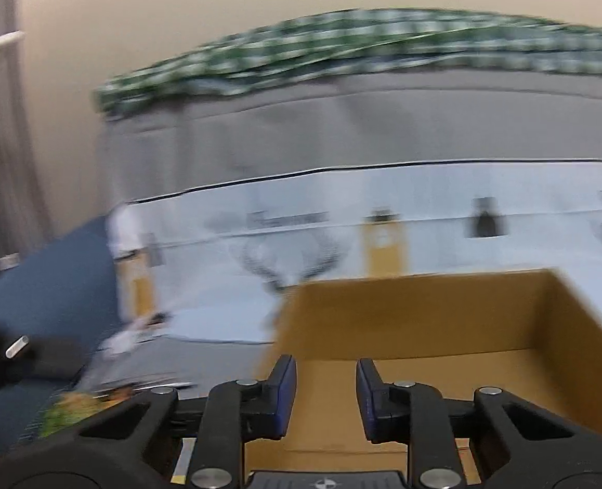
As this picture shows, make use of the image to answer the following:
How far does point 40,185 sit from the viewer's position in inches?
36.06

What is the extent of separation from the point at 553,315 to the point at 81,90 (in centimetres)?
110.0

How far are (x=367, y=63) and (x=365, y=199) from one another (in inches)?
9.26

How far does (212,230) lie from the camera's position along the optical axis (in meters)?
0.68

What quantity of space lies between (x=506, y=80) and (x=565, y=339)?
1.540 feet

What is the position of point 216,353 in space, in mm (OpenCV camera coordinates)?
(-120, 151, 520)

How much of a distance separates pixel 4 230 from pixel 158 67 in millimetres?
565

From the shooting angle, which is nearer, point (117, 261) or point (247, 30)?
point (117, 261)

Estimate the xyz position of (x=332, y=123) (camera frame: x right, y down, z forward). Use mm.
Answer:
(51, -203, 624)

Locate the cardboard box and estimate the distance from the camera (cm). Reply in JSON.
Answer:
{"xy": [461, 317], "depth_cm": 38.3}

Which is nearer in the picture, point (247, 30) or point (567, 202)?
point (567, 202)

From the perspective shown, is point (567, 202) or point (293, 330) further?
point (567, 202)

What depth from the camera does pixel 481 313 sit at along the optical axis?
377 millimetres

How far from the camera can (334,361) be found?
0.44 m

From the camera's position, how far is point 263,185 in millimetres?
657

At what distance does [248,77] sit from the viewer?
2.078 ft

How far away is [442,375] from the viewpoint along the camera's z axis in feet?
1.25

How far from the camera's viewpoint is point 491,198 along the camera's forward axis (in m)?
0.57
